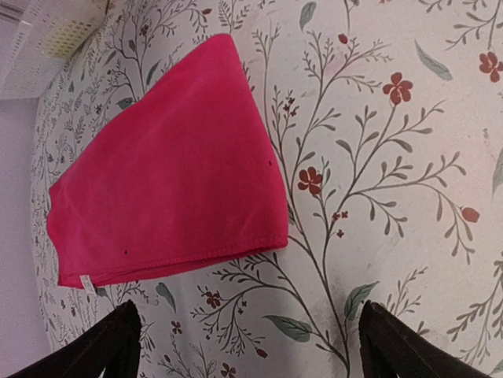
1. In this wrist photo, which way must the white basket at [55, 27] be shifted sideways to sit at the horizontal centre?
right
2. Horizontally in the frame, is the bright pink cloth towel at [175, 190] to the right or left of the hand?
left
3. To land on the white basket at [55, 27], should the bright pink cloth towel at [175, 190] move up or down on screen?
up
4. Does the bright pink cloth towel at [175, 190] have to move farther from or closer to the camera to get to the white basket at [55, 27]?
farther
